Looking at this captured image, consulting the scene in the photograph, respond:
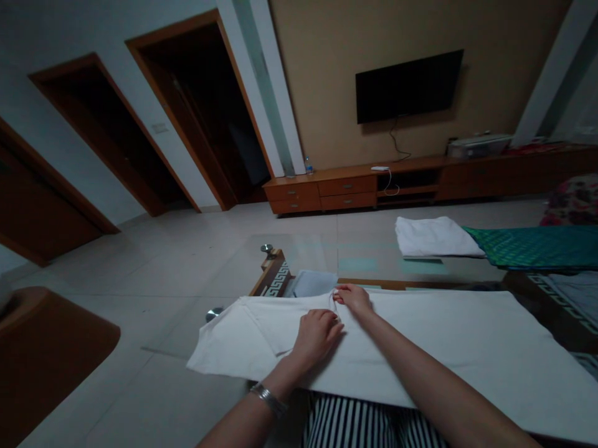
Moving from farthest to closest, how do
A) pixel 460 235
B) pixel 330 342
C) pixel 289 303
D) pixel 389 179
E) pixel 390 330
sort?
pixel 389 179 > pixel 460 235 > pixel 289 303 > pixel 330 342 > pixel 390 330

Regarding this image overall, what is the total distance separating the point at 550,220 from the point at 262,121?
86.37 inches

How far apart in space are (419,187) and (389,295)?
1605 mm

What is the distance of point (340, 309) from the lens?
0.461 metres

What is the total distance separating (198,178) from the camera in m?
2.557

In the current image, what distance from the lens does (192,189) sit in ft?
8.906

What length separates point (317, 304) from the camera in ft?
1.555

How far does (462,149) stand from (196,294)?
2.459 metres

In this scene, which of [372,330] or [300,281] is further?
[300,281]

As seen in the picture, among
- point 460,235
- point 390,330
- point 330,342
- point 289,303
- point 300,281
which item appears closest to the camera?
point 390,330

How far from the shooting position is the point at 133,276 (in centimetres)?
168.4

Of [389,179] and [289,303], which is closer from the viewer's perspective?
[289,303]

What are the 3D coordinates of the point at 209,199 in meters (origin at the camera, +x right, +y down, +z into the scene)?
(-1.234, -0.440, 2.718)

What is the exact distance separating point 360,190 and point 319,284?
3.814ft

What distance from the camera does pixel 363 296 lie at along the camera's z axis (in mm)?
420

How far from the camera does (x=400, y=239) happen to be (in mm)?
649

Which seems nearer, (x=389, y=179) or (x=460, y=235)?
(x=460, y=235)

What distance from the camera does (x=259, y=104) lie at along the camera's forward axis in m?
1.738

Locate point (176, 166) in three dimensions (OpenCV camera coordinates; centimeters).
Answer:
(-154.0, -95.9, 251.2)

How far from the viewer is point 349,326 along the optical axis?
16.54 inches

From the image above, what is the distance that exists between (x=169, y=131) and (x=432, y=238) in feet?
8.920

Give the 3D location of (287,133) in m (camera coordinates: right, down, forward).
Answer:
(-0.102, -1.115, 1.869)

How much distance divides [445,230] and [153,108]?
2749mm
